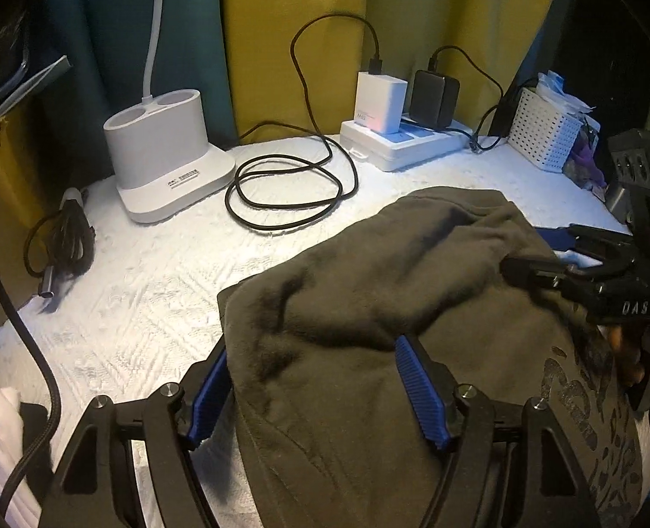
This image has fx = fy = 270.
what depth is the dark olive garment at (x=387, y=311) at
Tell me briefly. Roughly 4.5 in from the viewpoint.
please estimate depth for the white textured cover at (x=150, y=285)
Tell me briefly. Roughly 5.3 in from the viewpoint.
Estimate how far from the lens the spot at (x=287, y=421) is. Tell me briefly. Estimated at 3.3 in.
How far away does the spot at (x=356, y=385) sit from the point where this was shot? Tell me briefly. Around 3.9 in.
